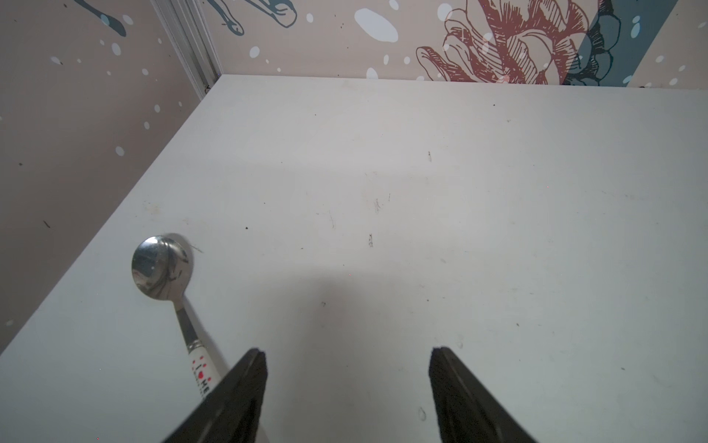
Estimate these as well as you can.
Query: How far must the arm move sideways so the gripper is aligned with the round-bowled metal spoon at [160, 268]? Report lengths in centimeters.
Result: left 14 cm
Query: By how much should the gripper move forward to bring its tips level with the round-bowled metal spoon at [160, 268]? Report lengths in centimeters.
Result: around 9 cm
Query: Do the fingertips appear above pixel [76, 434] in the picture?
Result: yes
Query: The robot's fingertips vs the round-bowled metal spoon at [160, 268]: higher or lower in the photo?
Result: lower
